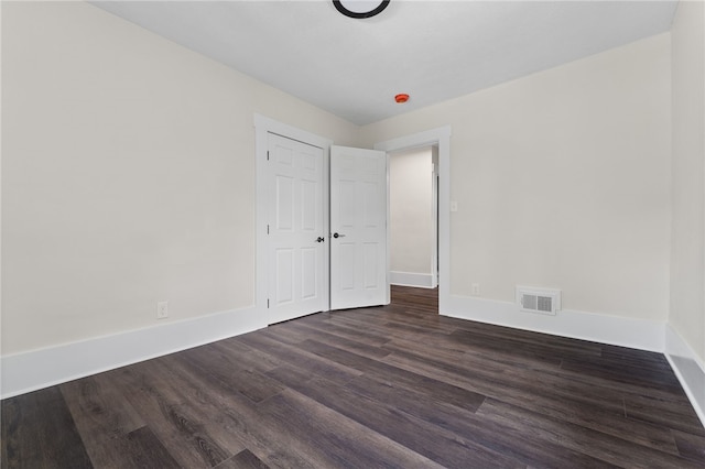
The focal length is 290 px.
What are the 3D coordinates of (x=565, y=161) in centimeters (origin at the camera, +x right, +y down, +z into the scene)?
(200, -69, 272)

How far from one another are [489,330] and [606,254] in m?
1.21

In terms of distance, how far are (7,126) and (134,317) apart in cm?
142

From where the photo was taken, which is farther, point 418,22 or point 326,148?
point 326,148

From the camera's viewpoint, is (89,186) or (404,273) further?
(404,273)

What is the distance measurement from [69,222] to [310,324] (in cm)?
214

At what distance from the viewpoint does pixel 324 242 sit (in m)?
3.71

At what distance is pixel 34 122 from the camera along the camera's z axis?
1809 mm

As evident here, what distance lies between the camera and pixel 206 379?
1.92 metres

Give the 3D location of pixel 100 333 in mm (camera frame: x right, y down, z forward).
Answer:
(-1773, 694, 2039)

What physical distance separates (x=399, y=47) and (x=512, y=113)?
4.67 ft

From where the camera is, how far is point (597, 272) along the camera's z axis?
256cm

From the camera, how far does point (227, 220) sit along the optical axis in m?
2.76

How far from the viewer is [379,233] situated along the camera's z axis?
398cm

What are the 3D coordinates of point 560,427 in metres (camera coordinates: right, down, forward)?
(1.00, 0.93, 1.40)

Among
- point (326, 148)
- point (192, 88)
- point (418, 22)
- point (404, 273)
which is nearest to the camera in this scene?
point (418, 22)

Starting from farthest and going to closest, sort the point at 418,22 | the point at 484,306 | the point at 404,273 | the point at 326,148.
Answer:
the point at 404,273
the point at 326,148
the point at 484,306
the point at 418,22

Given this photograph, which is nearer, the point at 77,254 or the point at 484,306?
the point at 77,254

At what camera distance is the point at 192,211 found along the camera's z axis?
2518 millimetres

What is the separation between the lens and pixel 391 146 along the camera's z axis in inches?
156

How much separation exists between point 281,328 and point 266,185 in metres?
1.50

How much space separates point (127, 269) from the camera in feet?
7.09

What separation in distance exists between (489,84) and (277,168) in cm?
244
